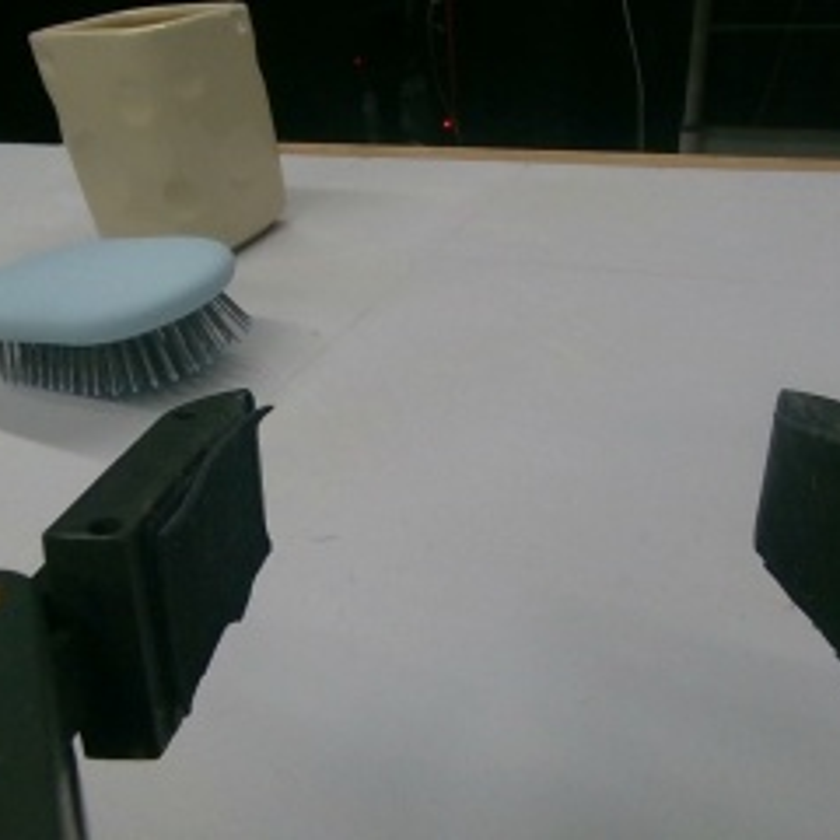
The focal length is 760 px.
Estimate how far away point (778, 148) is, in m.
1.598
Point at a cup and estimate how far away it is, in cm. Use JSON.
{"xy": [148, 71], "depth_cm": 32.3}
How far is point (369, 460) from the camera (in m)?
0.230
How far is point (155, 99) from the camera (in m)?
0.329
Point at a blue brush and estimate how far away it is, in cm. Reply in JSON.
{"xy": [110, 316], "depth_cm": 23.8}
